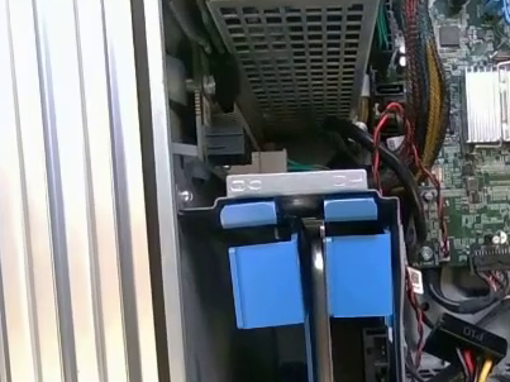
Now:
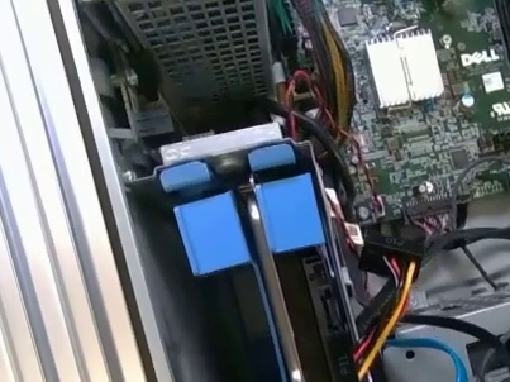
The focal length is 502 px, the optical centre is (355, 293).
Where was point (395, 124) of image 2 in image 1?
[479, 163]
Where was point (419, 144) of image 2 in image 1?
[501, 189]
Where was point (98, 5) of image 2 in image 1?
[186, 1]
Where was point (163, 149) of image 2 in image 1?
[230, 178]
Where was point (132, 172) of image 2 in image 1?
[189, 191]
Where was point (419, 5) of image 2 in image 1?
out of view
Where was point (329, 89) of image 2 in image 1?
[420, 120]
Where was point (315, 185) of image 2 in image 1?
[394, 249]
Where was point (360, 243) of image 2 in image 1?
[419, 292]
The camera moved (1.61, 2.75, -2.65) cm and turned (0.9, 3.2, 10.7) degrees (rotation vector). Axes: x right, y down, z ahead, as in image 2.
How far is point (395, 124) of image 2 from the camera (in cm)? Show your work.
In image 1: (479, 163)
Lens distortion: small
With the camera's turn undone = (479, 163) rotated by (-0.9, -3.2, -10.7) degrees = (424, 155)
Parallax in y = 155 − 124 = 31 px
Pixels from centre = 155 − 293 = -138 px
Depth = (focal length × move down − pixels from centre × move ahead) ÷ parallax = (502 × 2.75 − (-138) × (-2.65)) ÷ 31 = (1380.5 − 365.7) ÷ 31 = 1014.8 ÷ 31 = 32.7 cm
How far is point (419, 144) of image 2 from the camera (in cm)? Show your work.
In image 1: (501, 189)
Lens distortion: small
With the camera's turn undone = (501, 189) rotated by (-0.9, -3.2, -10.7) degrees = (450, 176)
Parallax in y = 176 − 144 = 32 px
Pixels from centre = 176 − 293 = -117 px
Depth = (focal length × move down − pixels from centre × move ahead) ÷ parallax = (502 × 2.75 − (-117) × (-2.65)) ÷ 32 = (1380.5 − 310.05) ÷ 32 = 1070.45 ÷ 32 = 33.5 cm
